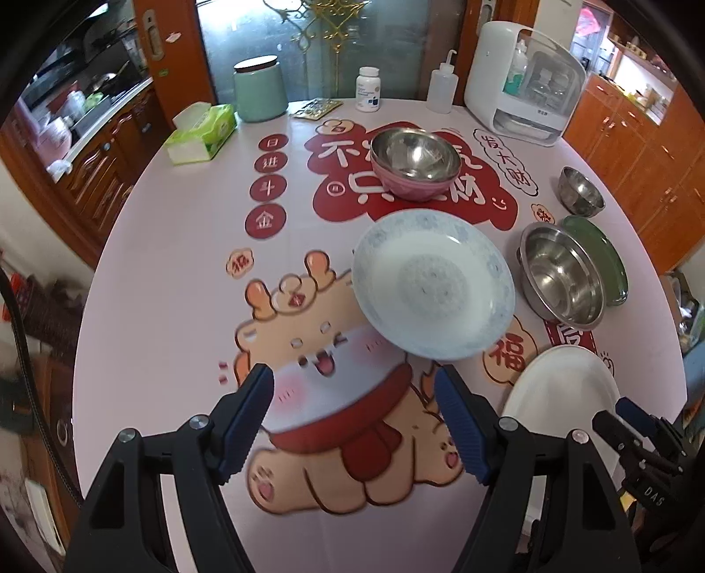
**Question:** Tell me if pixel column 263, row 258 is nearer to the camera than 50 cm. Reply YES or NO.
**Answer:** YES.

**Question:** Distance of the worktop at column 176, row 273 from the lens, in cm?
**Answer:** 29 cm.

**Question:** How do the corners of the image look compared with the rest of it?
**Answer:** The extreme corners are darkened to black, as with a wide-angle lens.

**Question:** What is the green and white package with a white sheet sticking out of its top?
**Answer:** A pack of tissues

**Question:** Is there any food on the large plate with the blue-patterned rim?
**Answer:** No, that plate is empty.

